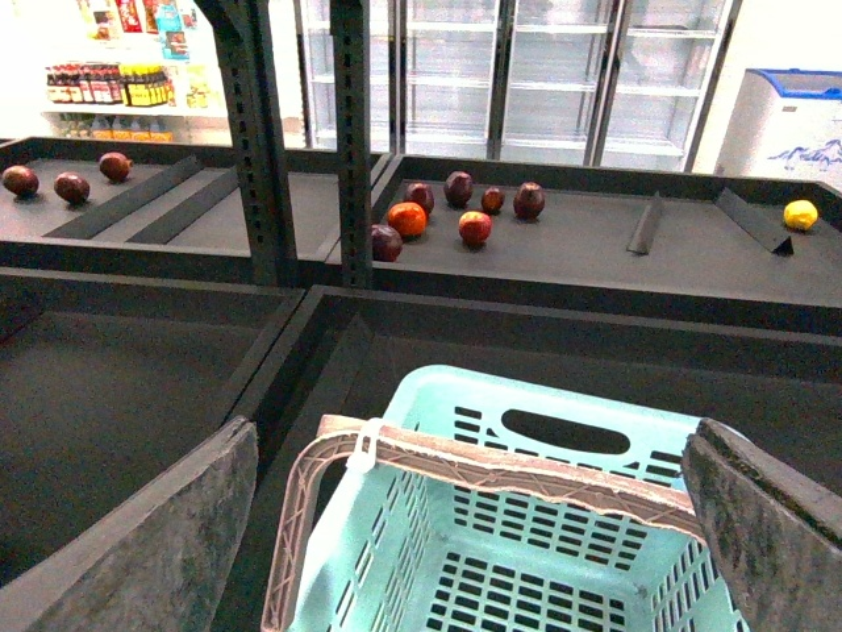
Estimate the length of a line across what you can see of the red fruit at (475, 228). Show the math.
True size ≈ 8.0 cm
Edges: (475, 211), (475, 246)
Size in the image = 246 - 211 = 35 px
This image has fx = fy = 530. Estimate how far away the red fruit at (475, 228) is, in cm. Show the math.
Depth = focal length * true size / size in the image = 530 * 8.0 / 35 = 121.1 cm
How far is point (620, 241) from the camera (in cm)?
122.3
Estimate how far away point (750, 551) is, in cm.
8.2
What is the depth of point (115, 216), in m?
1.298
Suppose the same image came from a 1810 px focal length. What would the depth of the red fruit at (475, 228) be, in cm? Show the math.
Depth = focal length * true size / size in the image = 1810 * 8.0 / 35 = 413.7 cm
